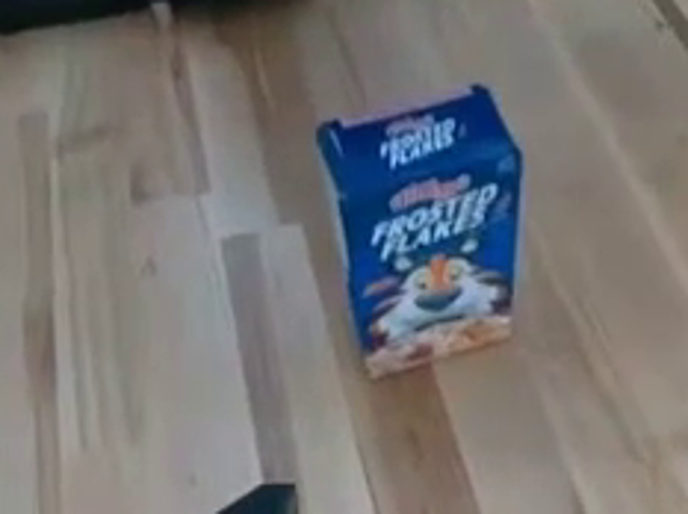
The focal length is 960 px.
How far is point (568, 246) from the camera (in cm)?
50.2
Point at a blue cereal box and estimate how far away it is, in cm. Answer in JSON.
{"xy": [423, 163], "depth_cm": 36.4}
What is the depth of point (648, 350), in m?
0.462
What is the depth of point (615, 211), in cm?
51.6
